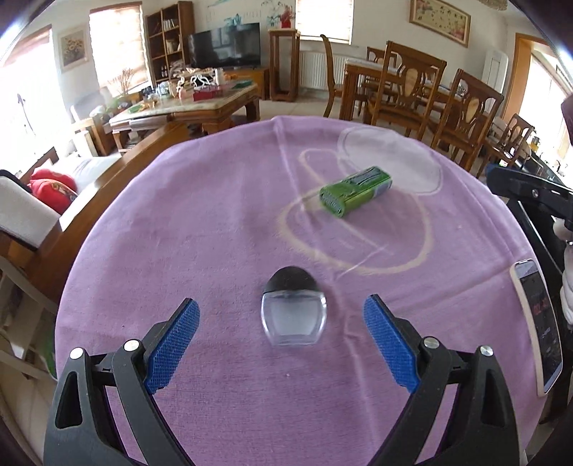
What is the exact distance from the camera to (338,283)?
15.1cm

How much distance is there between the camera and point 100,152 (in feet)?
6.165

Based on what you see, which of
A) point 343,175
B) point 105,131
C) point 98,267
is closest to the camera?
point 98,267

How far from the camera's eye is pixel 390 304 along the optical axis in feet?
0.451

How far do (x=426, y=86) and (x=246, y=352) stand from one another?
1.902 m

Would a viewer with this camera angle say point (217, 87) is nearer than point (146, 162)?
No

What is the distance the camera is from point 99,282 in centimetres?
13.6

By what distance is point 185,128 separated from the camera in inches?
31.80

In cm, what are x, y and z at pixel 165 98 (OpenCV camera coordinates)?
(-114.6, -139.8, 164.0)

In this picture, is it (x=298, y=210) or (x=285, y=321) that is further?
(x=298, y=210)

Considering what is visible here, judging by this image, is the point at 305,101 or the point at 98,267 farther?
the point at 305,101

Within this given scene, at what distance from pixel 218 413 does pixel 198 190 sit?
0.643ft

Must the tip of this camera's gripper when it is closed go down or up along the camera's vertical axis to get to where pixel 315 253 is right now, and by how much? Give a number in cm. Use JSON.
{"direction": "up", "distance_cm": 2.4}

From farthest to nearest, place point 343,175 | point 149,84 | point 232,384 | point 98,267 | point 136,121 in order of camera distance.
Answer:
1. point 149,84
2. point 136,121
3. point 343,175
4. point 98,267
5. point 232,384

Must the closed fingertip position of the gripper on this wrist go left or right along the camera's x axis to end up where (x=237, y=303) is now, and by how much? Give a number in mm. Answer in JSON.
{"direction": "left", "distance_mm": 29}

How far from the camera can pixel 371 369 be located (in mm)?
109

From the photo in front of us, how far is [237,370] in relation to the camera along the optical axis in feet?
0.360

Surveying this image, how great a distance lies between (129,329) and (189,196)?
5.40 inches

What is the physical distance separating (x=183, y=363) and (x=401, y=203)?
23.8 centimetres

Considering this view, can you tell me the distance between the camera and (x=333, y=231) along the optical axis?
0.182 m

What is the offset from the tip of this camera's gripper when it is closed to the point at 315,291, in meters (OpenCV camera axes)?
(0.022, -0.002, 0.006)

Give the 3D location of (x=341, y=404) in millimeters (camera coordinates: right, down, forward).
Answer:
(33, 92, 95)

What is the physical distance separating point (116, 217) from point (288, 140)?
0.761 feet

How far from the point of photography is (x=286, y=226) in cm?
18.5

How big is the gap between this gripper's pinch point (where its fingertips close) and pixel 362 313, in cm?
5.7

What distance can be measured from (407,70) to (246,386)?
5.690 feet

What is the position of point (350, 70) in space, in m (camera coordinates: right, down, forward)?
(0.547, -1.349, 1.321)
